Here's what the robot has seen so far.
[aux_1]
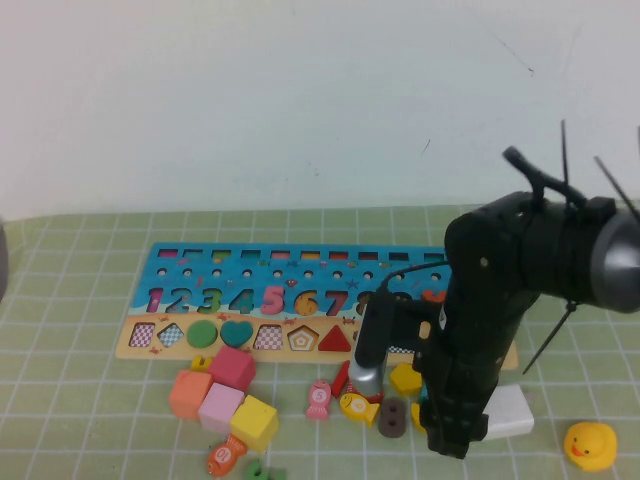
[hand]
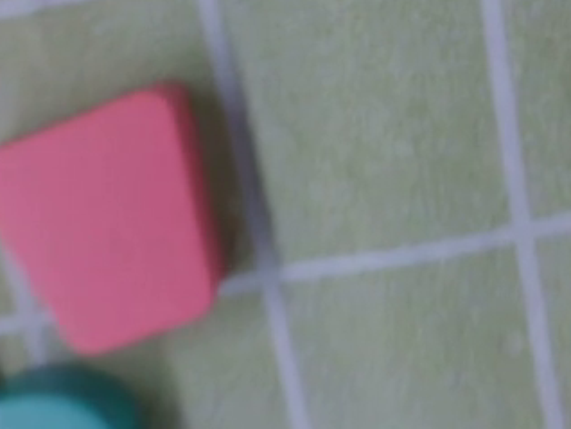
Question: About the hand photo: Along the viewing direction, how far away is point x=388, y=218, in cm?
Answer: It's about 16.2 cm away.

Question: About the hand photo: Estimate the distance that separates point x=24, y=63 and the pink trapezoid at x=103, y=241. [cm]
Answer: Just about 3.0 cm.

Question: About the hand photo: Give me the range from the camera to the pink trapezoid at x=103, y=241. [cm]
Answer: I'd estimate 15.4 cm.

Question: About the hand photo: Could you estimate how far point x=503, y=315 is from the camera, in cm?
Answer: I'd estimate 16.5 cm.

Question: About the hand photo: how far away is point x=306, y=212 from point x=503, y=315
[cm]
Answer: approx 3.4 cm

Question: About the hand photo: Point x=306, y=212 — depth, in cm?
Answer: Point x=306, y=212 sits about 16.3 cm away.

